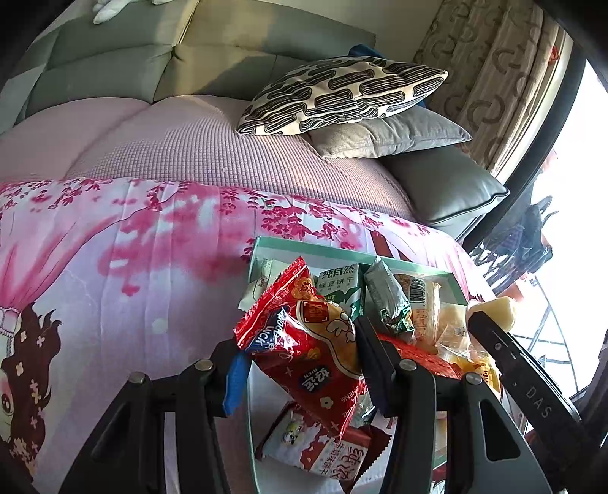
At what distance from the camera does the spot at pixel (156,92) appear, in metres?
approximately 0.543m

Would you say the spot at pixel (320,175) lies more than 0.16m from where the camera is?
yes

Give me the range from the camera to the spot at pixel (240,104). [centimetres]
approximately 55.3cm

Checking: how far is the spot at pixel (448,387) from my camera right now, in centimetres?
approximately 6.5cm

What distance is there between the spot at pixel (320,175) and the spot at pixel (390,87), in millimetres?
approximately 221mm

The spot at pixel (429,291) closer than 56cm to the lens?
yes

